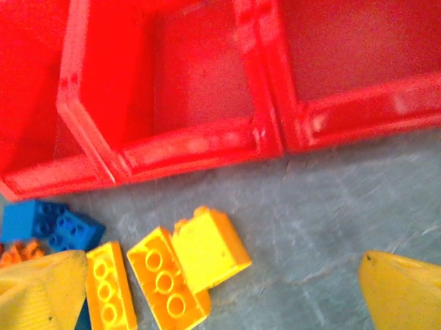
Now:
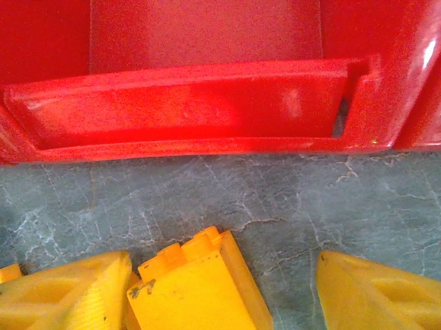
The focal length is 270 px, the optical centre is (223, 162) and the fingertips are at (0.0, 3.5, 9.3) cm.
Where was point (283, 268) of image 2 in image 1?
[257, 232]
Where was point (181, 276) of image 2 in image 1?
[191, 224]
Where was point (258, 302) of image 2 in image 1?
[236, 244]
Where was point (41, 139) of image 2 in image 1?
[133, 168]
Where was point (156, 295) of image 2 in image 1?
[180, 235]
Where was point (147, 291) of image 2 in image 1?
[176, 235]
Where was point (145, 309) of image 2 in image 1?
[177, 240]
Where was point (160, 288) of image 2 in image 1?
[182, 231]
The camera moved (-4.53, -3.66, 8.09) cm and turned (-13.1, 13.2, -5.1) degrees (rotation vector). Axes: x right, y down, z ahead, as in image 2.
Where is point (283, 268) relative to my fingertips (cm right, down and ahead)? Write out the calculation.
Same point in image 1: (257, 232)
Lens distortion: small
Corrected for the turn = (257, 232) rotated by (13.1, -13.2, 5.1) degrees = (191, 168)
Shift in y = 168 - 268 = -100 px
Pixels from centre = 168 - 162 = 6 px
Depth = (focal length · move down - pixels from centre · move ahead) / shift = (270 · (-3.66) - 6 · 8.09) / (-100) = (-988.2 - 48.54) / (-100) = -1036.74 / (-100) = 10.4 cm
Right of the camera = (x - centre x) · depth / focal length = (283 - 223) · 10.4 / 270 = 2.3 cm
Down from the camera = (y - centre y) · depth / focal length = (268 - 162) · 10.4 / 270 = 4.1 cm
Offset = (right, down, depth) - fingertips = (2.3, 4.1, 10.4) - (0.0, 3.5, 9.3) = (2.3, 0.6, 1.1) cm
If I closed now, would that point be between the fingertips? maybe
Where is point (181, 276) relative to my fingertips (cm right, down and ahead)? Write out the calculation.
Same point in image 1: (191, 224)
Lens distortion: small
Corrected for the turn = (191, 224) rotated by (13.1, -13.2, 5.1) degrees = (124, 157)
Shift in y = 157 - 276 = -119 px
Pixels from centre = 157 - 162 = -5 px
Depth = (focal length · move down - pixels from centre · move ahead) / shift = (270 · (-3.66) - (-5) · 8.09) / (-119) = (-988.2 - (-40.45)) / (-119) = -947.75 / (-119) = 8.0 cm
Right of the camera = (x - centre x) · depth / focal length = (181 - 223) · 8.0 / 270 = -1.2 cm
Down from the camera = (y - centre y) · depth / focal length = (276 - 162) · 8.0 / 270 = 3.4 cm
Offset = (right, down, depth) - fingertips = (-1.2, 3.4, 8.0) - (0.0, 3.5, 9.3) = (-1.2, -0.1, -1.3) cm
If I closed now, would that point be between the fingertips? yes
